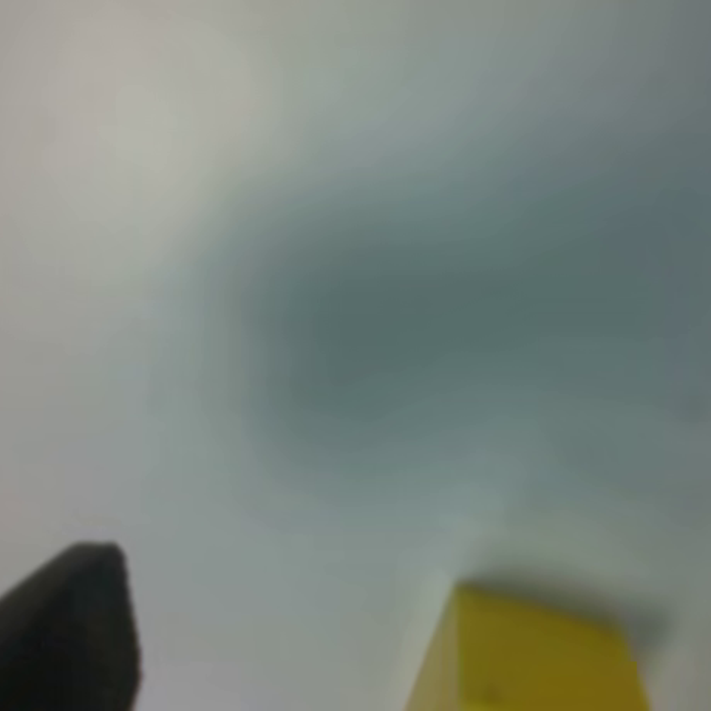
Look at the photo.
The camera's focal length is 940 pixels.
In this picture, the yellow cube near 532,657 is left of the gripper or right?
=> right
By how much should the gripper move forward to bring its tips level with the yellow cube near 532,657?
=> 6 cm
